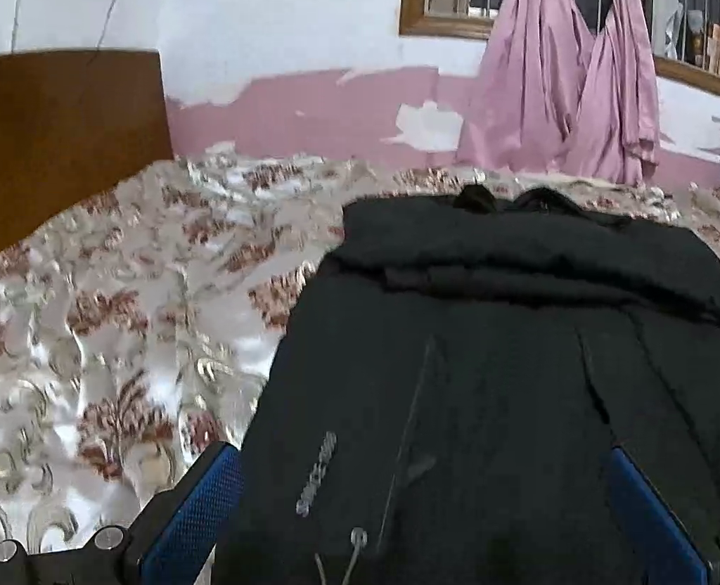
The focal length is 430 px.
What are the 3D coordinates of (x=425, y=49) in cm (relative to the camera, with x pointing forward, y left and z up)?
(123.9, -18.5, 79.2)

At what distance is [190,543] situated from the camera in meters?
0.08

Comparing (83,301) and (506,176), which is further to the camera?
(506,176)

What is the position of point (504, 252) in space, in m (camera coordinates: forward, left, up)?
(0.368, -0.127, 0.037)

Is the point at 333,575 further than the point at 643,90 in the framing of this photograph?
No

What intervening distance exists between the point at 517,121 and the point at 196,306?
119.0cm

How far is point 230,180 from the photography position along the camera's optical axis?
119.4cm

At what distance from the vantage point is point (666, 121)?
45.18 inches

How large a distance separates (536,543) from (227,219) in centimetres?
90.9

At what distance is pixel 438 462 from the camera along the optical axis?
21.7cm

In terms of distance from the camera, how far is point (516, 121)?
1.24 meters

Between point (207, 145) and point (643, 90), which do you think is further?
point (207, 145)

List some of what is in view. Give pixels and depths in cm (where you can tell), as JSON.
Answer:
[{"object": "black jacket", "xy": [501, 396], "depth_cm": 26.2}, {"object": "smooth brown wooden headboard", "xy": [9, 150]}]

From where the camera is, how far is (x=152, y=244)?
831mm

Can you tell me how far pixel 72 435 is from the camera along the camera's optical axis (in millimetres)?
348

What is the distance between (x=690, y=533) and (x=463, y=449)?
0.576 feet

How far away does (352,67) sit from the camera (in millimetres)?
1303

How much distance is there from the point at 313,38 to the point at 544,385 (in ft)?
4.58
